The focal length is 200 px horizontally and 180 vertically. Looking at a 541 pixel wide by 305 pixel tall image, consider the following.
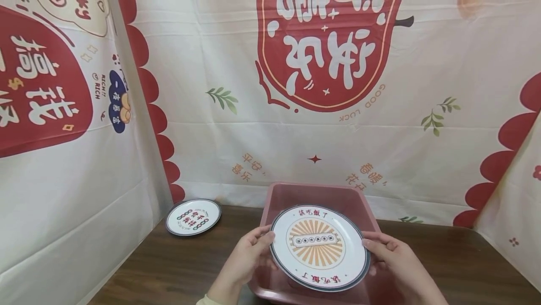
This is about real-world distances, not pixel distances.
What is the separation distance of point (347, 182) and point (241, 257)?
0.452 m

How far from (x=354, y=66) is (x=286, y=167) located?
14.41 inches

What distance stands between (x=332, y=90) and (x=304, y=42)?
14.6cm

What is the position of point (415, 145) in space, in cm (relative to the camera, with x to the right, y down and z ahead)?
(40.2, -2.0, 57.7)

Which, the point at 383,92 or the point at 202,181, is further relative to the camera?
the point at 202,181

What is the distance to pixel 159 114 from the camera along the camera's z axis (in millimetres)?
600

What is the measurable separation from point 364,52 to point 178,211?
0.768m

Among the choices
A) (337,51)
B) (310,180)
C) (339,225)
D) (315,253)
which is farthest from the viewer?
(310,180)

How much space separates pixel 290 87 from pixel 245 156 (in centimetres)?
27.3

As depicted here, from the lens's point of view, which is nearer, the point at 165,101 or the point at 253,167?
the point at 165,101

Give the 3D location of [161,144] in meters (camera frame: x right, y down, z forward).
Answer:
(-0.357, -0.030, 0.647)

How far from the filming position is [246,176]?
698mm

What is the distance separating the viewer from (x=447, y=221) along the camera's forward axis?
0.653m

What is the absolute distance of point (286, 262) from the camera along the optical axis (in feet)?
1.136

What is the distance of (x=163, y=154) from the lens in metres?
0.667

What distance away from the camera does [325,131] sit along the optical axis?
23.24 inches

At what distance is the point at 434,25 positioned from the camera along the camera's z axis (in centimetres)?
44.5

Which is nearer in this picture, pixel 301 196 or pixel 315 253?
pixel 315 253

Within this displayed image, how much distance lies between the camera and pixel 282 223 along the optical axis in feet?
1.359

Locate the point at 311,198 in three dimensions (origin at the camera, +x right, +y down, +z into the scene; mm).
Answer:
(137, 174, 688)

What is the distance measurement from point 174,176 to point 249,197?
0.284 m

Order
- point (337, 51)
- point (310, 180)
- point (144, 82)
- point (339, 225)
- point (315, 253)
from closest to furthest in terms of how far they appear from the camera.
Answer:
1. point (315, 253)
2. point (339, 225)
3. point (337, 51)
4. point (144, 82)
5. point (310, 180)

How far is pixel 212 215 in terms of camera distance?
69.0 centimetres
